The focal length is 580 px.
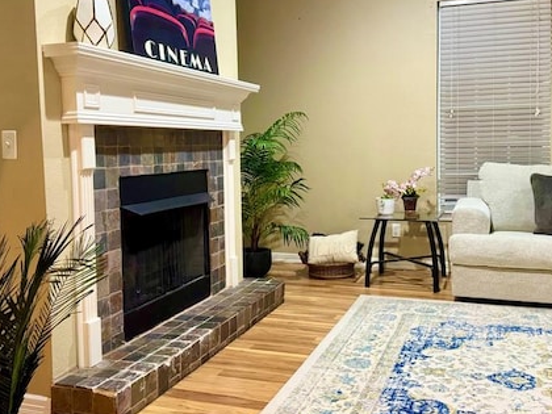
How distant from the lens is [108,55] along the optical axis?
7.76ft

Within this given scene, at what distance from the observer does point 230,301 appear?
138 inches

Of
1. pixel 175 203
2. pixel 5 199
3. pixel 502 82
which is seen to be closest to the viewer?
pixel 5 199

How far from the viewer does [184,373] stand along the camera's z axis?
2.76 metres

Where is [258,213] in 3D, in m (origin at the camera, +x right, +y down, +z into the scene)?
(-0.14, 0.05, 4.74)

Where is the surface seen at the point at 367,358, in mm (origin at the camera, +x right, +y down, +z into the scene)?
(463, 762, 2942)

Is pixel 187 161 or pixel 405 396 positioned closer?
pixel 405 396

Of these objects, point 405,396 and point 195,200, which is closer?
point 405,396

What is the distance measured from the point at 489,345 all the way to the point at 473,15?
2.82m

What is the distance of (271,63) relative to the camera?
17.0 feet

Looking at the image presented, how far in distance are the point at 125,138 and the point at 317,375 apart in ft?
4.75

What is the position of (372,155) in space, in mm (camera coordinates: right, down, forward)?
(838, -445, 4947)

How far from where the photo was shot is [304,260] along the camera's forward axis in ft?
15.8

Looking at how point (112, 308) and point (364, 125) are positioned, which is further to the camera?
point (364, 125)

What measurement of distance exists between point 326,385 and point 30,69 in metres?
1.83

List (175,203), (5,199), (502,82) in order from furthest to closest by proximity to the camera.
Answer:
(502,82), (175,203), (5,199)

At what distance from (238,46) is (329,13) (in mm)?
904

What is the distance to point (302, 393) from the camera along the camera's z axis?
2.56 m

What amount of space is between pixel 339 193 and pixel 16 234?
315 cm

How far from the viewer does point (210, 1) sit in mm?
3568

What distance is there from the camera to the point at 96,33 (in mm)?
2417

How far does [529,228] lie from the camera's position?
4.07 m

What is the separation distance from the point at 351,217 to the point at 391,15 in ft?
5.79
